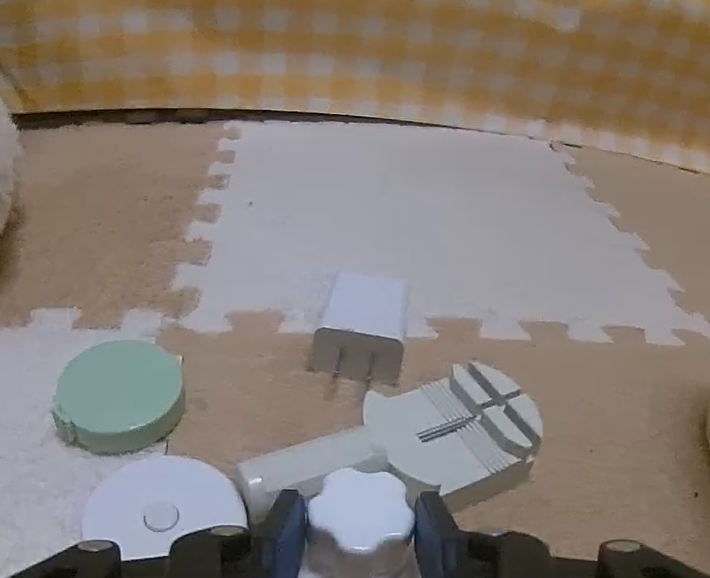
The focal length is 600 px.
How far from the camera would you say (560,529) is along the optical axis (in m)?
0.191

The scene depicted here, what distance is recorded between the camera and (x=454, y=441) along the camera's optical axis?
201 millimetres

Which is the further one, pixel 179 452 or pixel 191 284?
pixel 191 284

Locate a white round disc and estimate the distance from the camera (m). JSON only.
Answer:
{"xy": [165, 509], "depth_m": 0.167}

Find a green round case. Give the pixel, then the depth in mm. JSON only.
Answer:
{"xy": [118, 394], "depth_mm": 209}

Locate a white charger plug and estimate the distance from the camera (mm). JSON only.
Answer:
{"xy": [363, 319], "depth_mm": 242}

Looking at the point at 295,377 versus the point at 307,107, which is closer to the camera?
the point at 295,377

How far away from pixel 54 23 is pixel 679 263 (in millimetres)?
519

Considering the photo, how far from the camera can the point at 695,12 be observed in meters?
0.440

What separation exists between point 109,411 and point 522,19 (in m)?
0.436

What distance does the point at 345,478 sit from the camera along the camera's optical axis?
0.153 m

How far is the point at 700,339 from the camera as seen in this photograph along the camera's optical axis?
29.9cm

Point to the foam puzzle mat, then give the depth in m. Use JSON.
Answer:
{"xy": [411, 213], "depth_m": 0.381}

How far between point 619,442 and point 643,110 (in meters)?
0.414

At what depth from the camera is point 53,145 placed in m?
0.446

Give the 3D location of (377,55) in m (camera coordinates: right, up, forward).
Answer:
(0.019, 0.198, 0.484)

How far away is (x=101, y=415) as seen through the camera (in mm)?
200

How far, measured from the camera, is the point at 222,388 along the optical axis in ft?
0.773

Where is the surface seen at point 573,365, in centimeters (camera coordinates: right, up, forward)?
(10.3, -3.4, 26.8)

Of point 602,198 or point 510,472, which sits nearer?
point 510,472

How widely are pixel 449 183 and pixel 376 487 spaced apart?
312 mm
